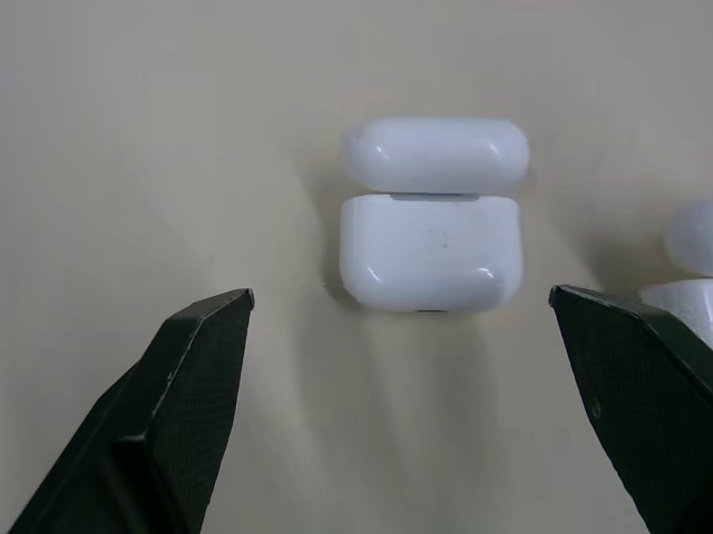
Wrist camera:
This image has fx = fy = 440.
which nearer the point at [592, 316] vs the point at [488, 236]	The point at [592, 316]
the point at [695, 258] to the open white case at pixel [431, 217] straight line	7.0cm
closest between the point at [337, 334] and the point at [189, 516]	The point at [189, 516]
point-to-point distance the point at [592, 316]–the point at [488, 236]	3.9cm
the open white case at pixel [431, 217] z-depth	11.8cm
depth reading for the point at [375, 210]	12.0cm
Euclidean the point at [361, 389]–the point at [189, 516]	6.4cm
